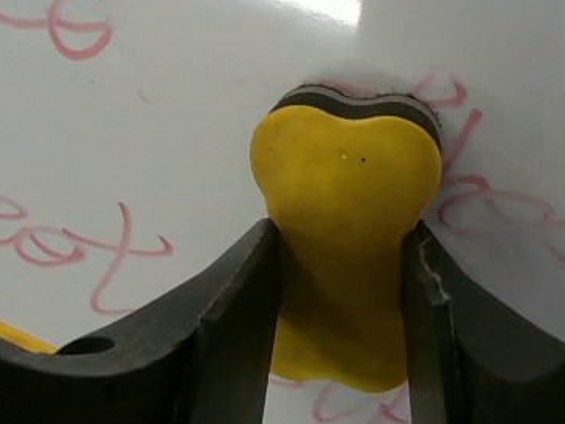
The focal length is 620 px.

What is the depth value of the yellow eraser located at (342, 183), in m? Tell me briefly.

About 0.127 m from the camera.

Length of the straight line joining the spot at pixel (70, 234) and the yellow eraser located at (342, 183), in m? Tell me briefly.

Just about 0.101 m.

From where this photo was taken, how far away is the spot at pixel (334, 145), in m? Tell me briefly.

Maybe 0.124 m.

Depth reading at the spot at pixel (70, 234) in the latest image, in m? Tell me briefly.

The camera is 0.193 m from the spot at pixel (70, 234) in the latest image.

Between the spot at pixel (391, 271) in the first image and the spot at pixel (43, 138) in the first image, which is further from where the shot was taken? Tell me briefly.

the spot at pixel (43, 138) in the first image

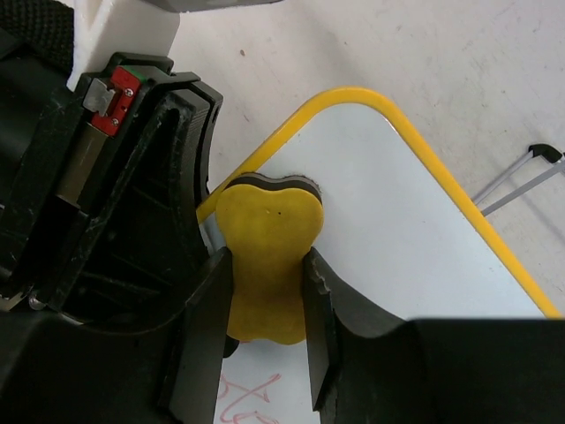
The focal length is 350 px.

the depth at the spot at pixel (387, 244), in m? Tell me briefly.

About 0.152 m from the camera.

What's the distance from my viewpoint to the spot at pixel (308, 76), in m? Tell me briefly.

It's about 0.336 m away.

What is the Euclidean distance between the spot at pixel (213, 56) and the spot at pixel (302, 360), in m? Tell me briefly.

Looks like 0.304 m.

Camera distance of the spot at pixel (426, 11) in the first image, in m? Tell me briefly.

I'd say 0.135 m.

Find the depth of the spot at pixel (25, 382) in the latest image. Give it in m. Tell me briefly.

It's roughly 0.035 m from the lens.

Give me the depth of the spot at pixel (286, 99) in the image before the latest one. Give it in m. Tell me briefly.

Its depth is about 0.133 m.

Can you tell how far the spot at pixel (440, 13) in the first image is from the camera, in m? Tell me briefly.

Roughly 0.134 m.

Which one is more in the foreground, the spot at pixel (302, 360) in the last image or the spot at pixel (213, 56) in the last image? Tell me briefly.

That's the spot at pixel (302, 360) in the last image.

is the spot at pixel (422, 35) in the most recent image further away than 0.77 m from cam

no

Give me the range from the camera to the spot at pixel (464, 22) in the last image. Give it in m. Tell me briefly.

The spot at pixel (464, 22) in the last image sits about 0.322 m away.

